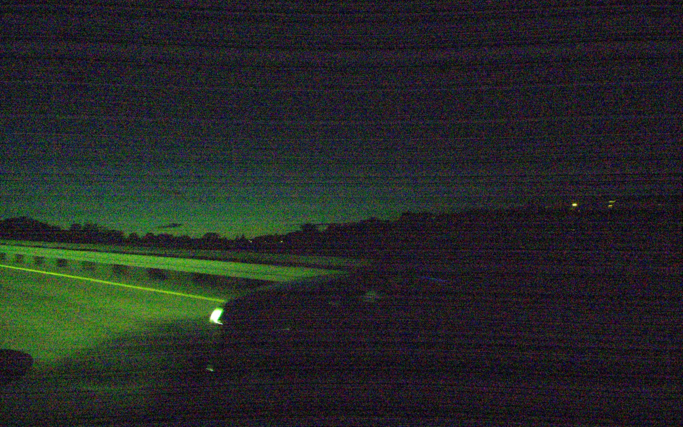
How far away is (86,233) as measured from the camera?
64488mm

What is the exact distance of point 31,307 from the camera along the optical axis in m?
6.33

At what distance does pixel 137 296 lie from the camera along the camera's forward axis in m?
7.29

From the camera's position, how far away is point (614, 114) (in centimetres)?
182

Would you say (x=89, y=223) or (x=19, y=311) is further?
(x=89, y=223)

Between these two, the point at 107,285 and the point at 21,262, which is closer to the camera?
the point at 107,285

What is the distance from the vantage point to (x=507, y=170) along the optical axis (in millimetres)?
5105

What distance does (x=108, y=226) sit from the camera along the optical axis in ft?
230

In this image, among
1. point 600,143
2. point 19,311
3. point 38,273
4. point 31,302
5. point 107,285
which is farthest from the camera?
point 38,273

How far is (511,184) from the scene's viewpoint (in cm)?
526

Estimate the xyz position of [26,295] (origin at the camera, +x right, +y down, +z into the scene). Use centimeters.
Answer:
(-673, 155, 746)

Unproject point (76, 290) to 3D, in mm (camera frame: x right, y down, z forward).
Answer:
(-6080, 1545, 8002)

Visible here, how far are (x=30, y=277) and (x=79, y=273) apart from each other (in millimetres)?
1104

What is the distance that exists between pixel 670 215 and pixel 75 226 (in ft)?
381

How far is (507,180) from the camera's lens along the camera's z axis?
205 inches

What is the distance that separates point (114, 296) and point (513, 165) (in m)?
8.05

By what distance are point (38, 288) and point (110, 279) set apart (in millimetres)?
1500

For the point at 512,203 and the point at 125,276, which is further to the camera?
the point at 125,276

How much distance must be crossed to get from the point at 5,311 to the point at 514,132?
894cm

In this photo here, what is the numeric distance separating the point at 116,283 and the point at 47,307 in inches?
98.7

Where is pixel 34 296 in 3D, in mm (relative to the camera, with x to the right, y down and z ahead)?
(-6533, 1557, 7426)

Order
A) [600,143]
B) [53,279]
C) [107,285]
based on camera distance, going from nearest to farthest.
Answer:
1. [600,143]
2. [107,285]
3. [53,279]

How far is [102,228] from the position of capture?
69.1 metres
